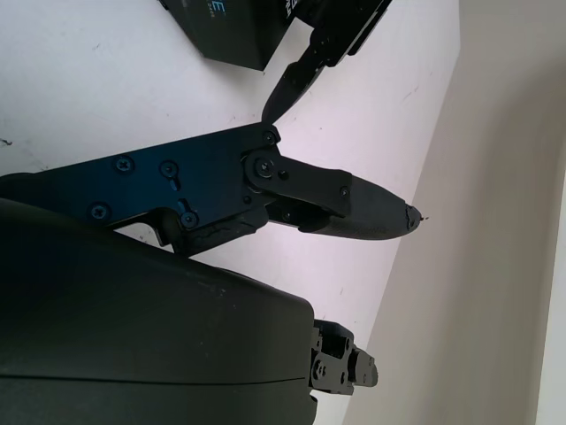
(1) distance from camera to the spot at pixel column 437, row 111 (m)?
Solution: I'd say 0.822 metres.
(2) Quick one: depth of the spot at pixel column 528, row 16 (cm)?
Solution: I'd say 102.5 centimetres.
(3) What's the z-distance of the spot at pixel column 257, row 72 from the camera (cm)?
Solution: That's 26.5 centimetres.
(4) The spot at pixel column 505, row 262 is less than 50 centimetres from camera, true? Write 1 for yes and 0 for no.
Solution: 0
